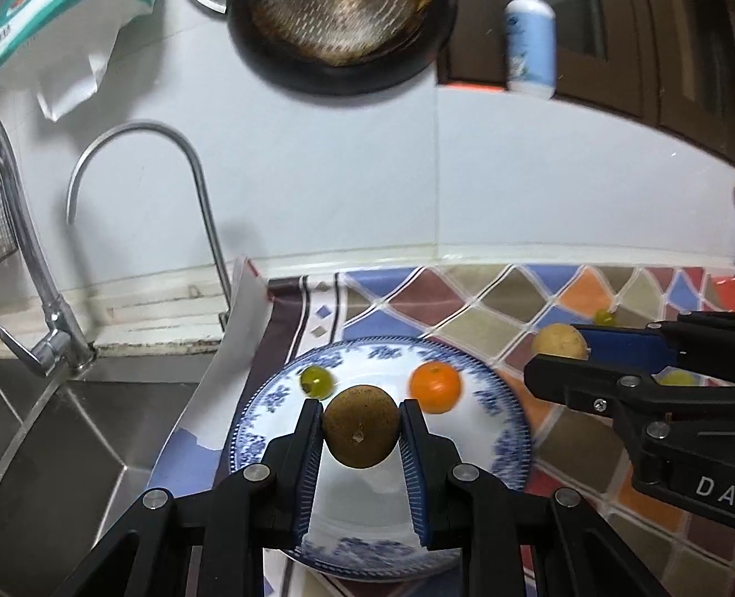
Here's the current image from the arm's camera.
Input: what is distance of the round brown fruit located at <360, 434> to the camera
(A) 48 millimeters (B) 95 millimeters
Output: B
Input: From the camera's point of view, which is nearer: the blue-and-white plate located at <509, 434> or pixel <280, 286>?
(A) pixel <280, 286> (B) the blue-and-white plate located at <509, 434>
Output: B
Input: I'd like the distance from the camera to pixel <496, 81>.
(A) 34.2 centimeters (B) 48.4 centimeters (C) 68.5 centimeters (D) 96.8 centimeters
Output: A
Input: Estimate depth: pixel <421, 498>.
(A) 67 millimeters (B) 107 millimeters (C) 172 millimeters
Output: A
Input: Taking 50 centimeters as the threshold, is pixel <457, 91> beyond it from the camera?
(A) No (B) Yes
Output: A
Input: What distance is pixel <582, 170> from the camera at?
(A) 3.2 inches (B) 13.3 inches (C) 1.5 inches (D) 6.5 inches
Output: B
